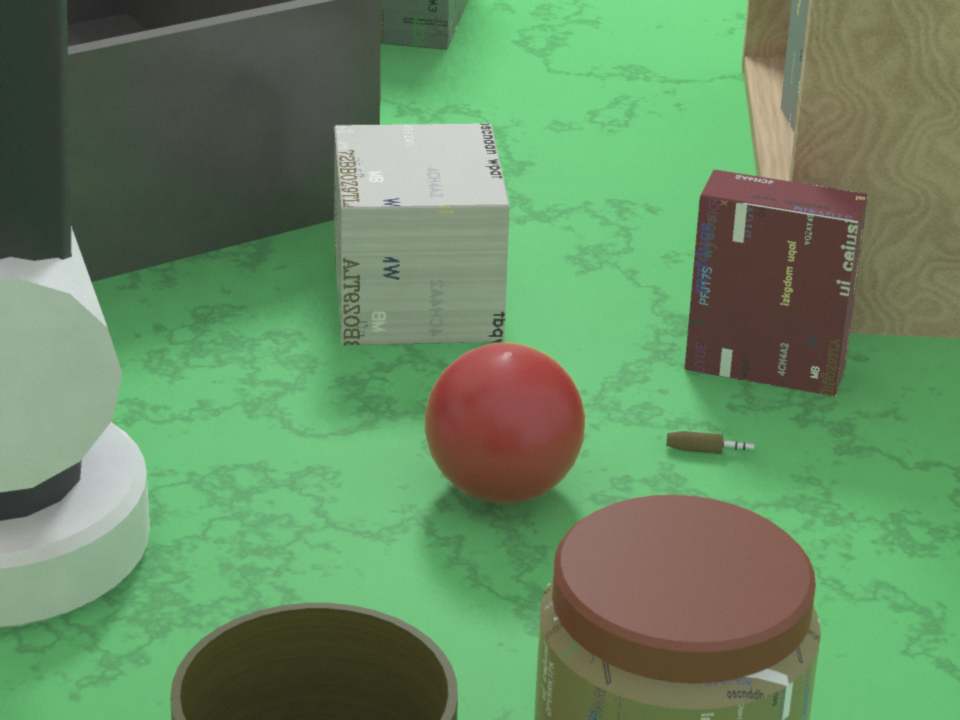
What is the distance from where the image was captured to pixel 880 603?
907 millimetres

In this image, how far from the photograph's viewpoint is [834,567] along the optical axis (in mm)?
927

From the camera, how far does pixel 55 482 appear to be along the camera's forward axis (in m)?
0.884

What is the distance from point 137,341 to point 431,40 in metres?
0.372

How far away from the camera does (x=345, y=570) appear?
91.5 cm

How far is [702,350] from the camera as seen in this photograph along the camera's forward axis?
1.047 m

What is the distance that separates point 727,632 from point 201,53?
0.525 metres

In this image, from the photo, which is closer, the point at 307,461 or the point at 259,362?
the point at 307,461

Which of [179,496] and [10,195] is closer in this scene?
[10,195]

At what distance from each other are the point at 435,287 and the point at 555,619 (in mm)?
389

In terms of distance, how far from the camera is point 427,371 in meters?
1.048

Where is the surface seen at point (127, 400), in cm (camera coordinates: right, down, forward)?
(-15.7, 1.8, 101.9)

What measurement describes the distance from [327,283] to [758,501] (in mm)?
262

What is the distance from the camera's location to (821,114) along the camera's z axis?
1032 millimetres

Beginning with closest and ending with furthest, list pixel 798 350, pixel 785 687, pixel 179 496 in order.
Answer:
pixel 785 687, pixel 179 496, pixel 798 350

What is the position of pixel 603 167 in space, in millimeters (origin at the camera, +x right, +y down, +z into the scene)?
(67, -104, 1234)

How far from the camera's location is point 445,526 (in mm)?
943

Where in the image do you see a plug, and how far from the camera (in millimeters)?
(704, 442), 991 millimeters

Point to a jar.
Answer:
[677,616]
